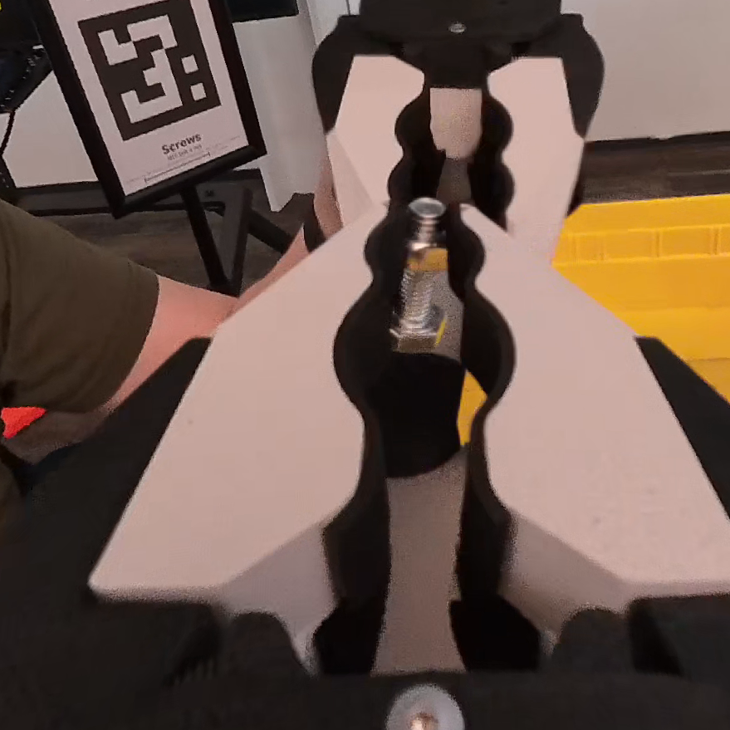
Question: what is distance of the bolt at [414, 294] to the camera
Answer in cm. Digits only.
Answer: 13.9

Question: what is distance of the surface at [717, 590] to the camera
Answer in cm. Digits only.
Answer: 6.4

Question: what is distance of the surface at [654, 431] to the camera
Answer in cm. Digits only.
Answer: 7.9

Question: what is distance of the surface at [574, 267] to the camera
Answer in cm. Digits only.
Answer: 56.3

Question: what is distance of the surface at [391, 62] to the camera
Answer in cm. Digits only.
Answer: 20.7

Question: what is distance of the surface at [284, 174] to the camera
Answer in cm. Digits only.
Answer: 292.8

